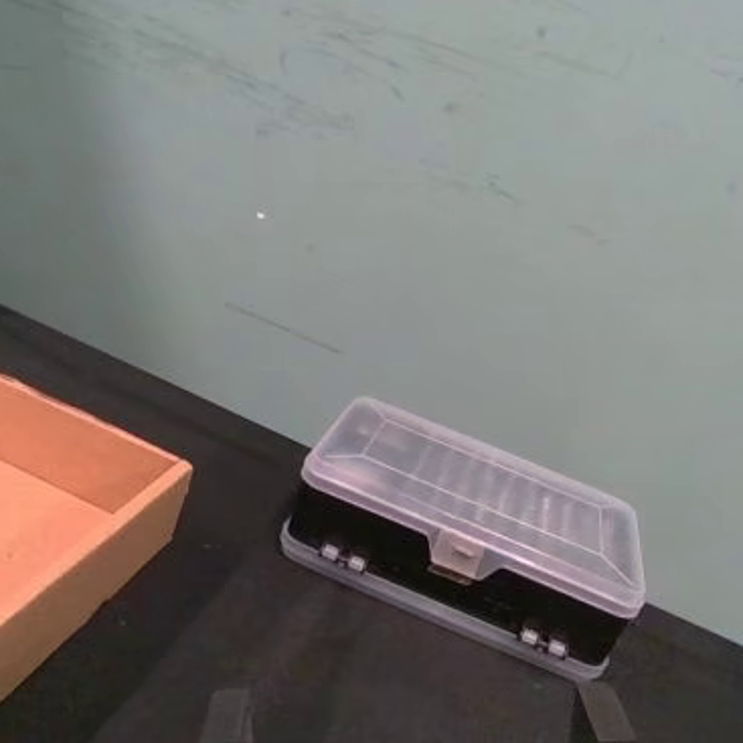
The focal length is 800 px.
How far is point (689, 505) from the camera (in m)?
0.667
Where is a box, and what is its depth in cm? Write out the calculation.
Location: (416, 513)
Opposite edges: (304, 468), (640, 608)
Apparent size = √((640 - 304)² + (608 - 468)²) = 364 px
Actual size ≈ 15.3 cm
Distance = focal length · actual size / apparent size = 800 · 15.3 / 364 = 33.6 cm
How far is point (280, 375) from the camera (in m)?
0.757
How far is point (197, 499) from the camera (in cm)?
38.1
